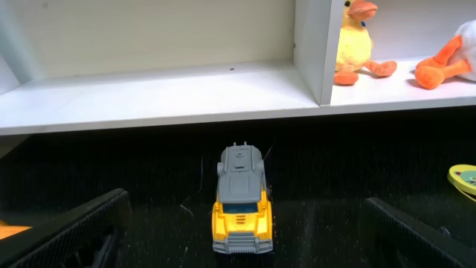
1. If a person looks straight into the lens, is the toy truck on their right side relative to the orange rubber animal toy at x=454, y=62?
yes
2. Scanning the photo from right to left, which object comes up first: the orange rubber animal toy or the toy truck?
the orange rubber animal toy
